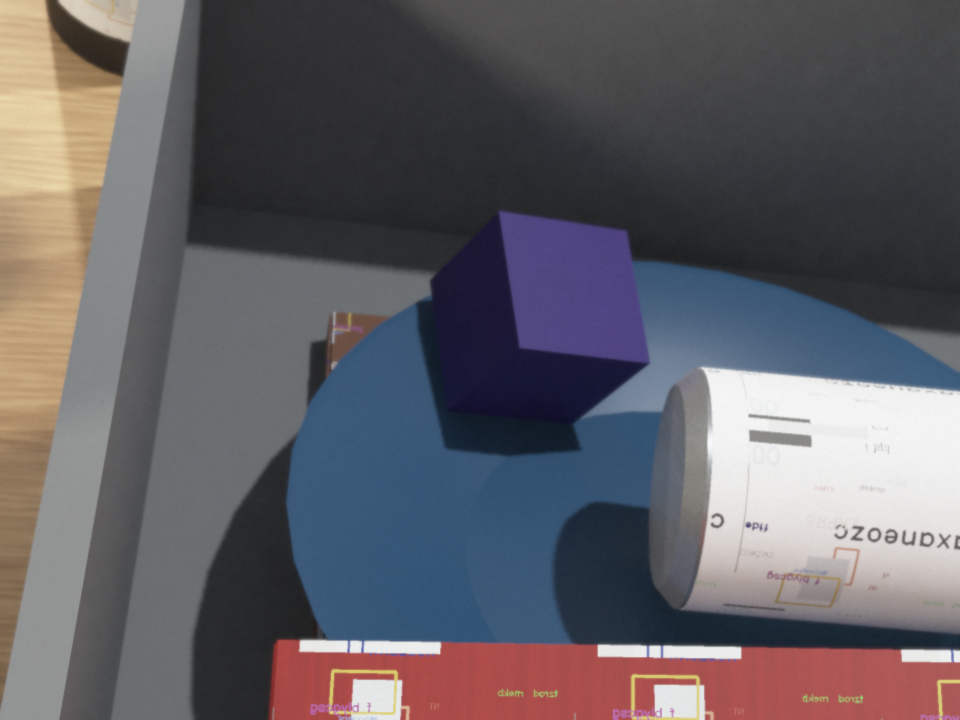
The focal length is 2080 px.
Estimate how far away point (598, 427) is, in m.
0.518
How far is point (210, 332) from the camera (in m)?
0.543
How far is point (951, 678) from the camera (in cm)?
37.2
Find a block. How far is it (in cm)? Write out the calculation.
Position in the image: (538, 319)
Opposite edges: (436, 330), (639, 303)
Size in the image = sqrt((639 - 436)**2 + (330 - 303)**2) = 205 px
True size ~ 5.0 cm
Depth = focal length * true size / size in the image = 2080 * 5.0 / 205 = 50.7 cm
